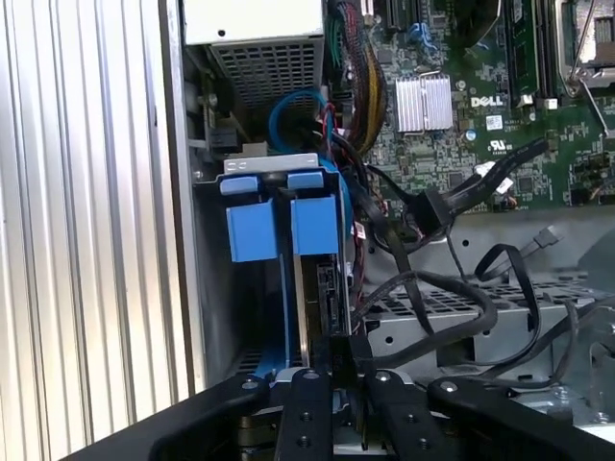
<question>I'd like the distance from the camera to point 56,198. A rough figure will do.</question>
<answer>The depth is 33cm.</answer>
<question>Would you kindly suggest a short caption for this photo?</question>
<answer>Gripper reaching into an open computer case</answer>
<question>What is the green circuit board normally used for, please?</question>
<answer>It connects a computer's main components so that they can work together.</answer>
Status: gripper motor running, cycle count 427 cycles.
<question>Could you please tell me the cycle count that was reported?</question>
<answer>427 cycles</answer>
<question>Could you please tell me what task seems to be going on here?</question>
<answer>Handling drives inside an open computer</answer>
